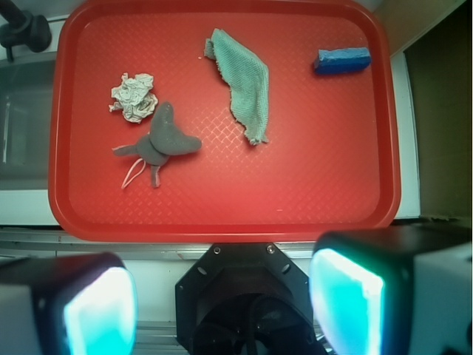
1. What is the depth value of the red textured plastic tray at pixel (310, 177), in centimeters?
28.6 cm.
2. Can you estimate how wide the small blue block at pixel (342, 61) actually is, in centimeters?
2.9 cm.
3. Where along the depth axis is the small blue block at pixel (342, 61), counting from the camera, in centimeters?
27.2 cm.
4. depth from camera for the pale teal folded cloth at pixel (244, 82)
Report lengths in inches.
10.7 in.
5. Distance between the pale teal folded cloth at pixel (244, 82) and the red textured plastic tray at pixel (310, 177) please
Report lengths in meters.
0.134 m.
